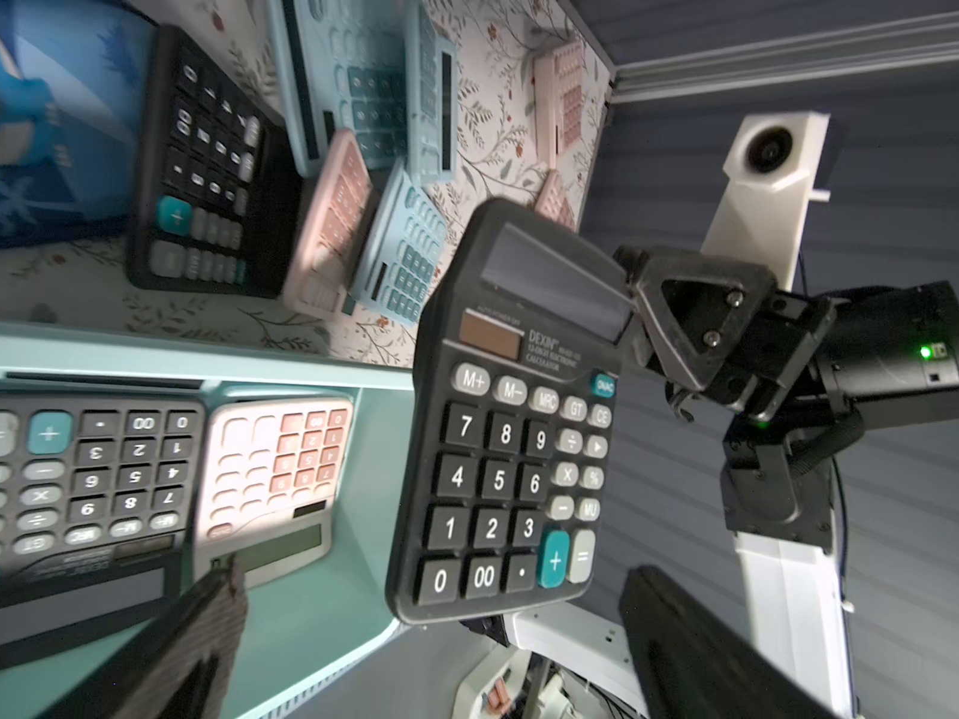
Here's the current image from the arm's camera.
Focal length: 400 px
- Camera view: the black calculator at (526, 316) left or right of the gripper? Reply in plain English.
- From what I can see, right.
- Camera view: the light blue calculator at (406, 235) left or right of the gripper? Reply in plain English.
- From what I can see, left.
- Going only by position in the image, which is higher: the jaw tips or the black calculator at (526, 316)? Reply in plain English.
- The black calculator at (526, 316) is higher in the image.
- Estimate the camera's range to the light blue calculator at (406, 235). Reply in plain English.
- I'd estimate 38.2 cm.
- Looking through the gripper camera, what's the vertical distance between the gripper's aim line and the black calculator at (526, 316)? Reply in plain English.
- Jog 3.1 cm up.
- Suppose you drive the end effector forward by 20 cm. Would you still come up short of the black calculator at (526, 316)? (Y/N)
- N
